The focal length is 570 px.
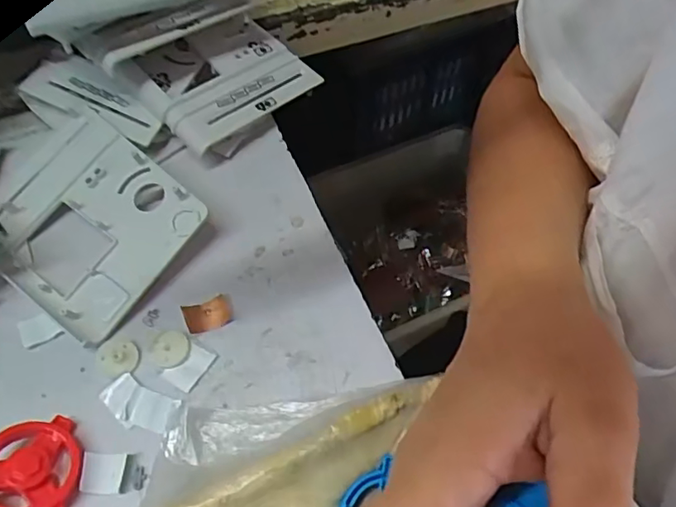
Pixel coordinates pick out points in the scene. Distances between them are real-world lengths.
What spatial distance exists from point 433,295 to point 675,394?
837 millimetres

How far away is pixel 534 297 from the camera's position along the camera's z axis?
7.92 inches

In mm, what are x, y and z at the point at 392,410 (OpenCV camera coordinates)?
(27, 78, 284)

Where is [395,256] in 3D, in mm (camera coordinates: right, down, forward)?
(111, 6, 1099)

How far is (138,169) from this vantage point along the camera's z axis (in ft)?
1.274

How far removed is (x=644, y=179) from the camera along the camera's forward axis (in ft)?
0.813

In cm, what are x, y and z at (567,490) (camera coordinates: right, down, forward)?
(6.3, 6.5, 15.7)

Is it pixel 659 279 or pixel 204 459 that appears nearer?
pixel 659 279

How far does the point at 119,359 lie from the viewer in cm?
33.5

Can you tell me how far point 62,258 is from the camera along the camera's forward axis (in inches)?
14.59

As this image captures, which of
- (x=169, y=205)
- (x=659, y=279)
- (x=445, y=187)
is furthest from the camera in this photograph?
(x=445, y=187)

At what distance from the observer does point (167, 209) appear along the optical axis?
14.66 inches

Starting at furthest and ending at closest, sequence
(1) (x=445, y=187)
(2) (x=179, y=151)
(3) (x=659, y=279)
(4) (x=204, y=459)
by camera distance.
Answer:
1. (1) (x=445, y=187)
2. (2) (x=179, y=151)
3. (4) (x=204, y=459)
4. (3) (x=659, y=279)

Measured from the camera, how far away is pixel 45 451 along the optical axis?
29.7 cm

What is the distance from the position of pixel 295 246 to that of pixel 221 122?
11.2 centimetres

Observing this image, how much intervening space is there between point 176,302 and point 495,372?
0.231 meters

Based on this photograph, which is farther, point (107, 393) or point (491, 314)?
point (107, 393)

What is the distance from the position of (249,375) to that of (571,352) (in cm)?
20.5

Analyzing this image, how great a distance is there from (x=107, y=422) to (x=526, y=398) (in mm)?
244

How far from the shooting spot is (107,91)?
0.423m

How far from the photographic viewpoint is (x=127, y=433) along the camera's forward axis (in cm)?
31.6

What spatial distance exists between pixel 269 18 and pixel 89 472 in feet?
1.264

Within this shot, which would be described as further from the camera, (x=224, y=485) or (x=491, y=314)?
(x=224, y=485)
